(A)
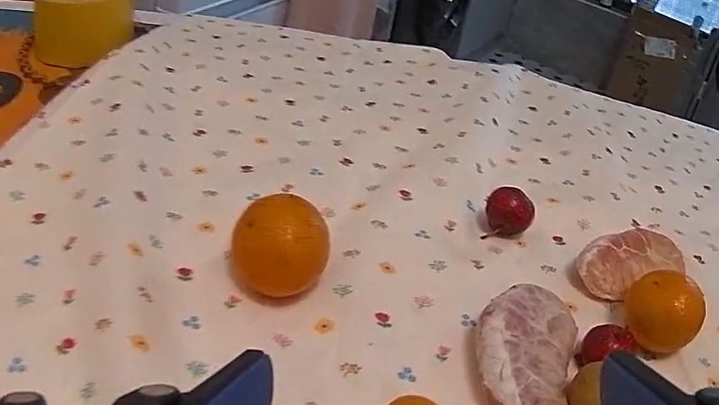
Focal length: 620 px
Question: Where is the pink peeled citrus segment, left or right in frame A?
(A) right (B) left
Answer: (A) right

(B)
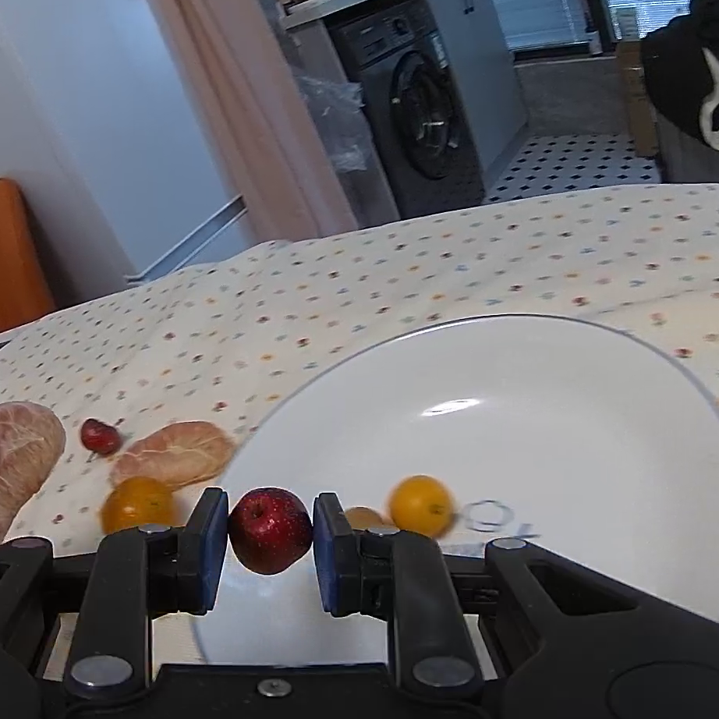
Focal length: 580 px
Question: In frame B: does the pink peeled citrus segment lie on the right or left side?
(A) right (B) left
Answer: (B) left

